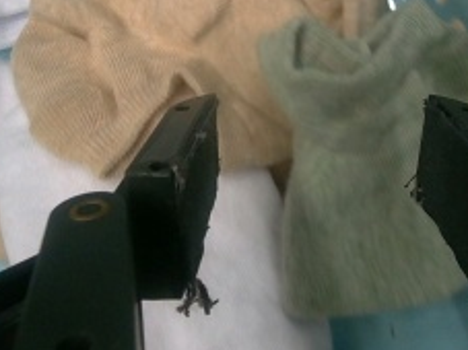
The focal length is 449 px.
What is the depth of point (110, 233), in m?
0.06
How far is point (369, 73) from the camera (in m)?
0.11
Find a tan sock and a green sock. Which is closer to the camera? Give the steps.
Tan sock: at (149, 40), depth ≈ 14.8 cm
Green sock: at (365, 173), depth ≈ 11.7 cm
Comparison: 11.7 < 14.8
Closer to the camera: green sock
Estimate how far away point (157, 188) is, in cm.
7.1
